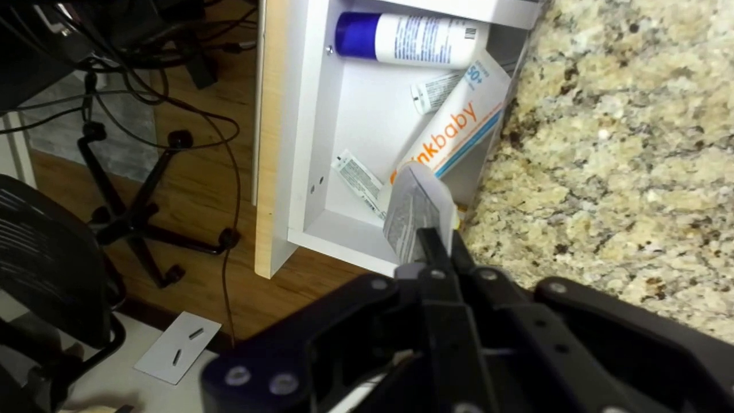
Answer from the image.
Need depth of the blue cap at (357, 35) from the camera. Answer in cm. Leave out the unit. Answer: 33.3
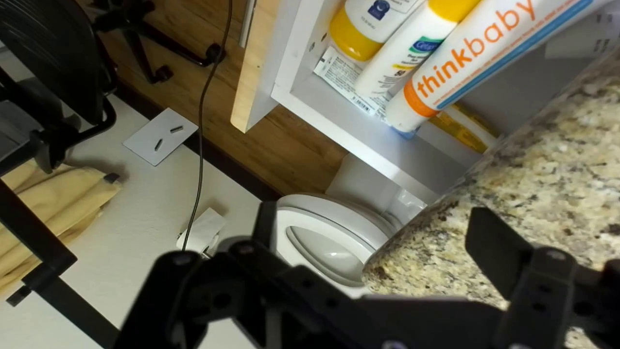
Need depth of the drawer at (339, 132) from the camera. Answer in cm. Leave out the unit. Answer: 32.6
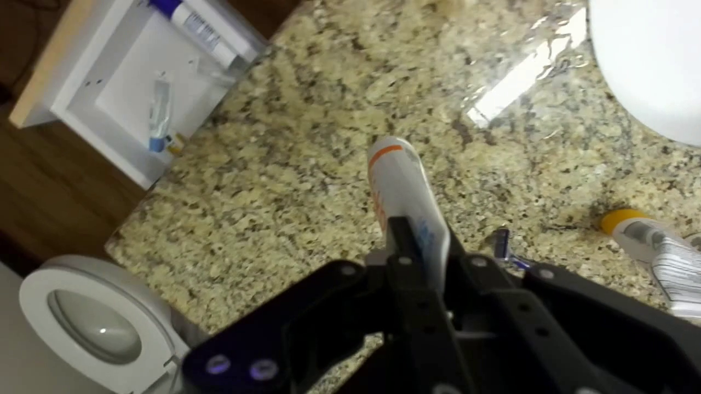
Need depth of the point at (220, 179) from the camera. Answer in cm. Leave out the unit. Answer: 44.2
